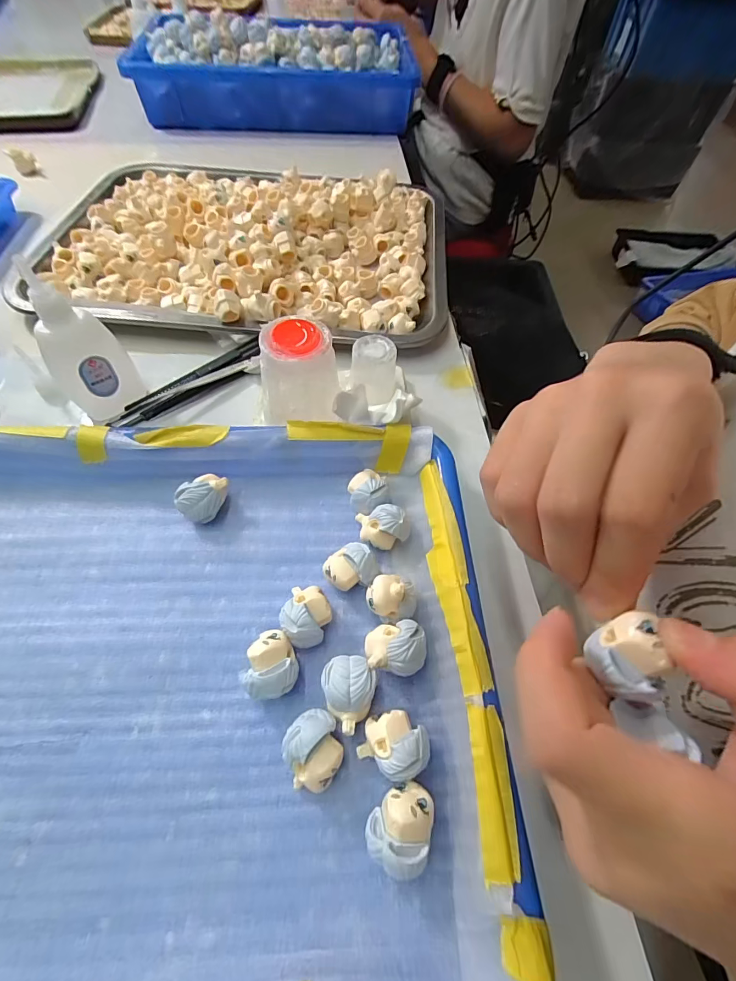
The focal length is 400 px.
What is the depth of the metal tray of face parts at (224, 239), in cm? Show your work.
Endpoints: (41, 256), (446, 290)
True span ≈ 37.0 cm
Span in pixels = √((446 − 41)² + (290 − 256)²) = 406 px
Depth = focal length × true span / span in pixels = 400 × 37.0 / 406 = 36.5 cm
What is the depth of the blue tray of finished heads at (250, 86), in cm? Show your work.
Endpoints: (118, 70), (419, 80)
True span ≈ 41.5 cm
Span in pixels = √((419 − 118)² + (80 − 70)²) = 301 px
Depth = focal length × true span / span in pixels = 400 × 41.5 / 301 = 55.1 cm
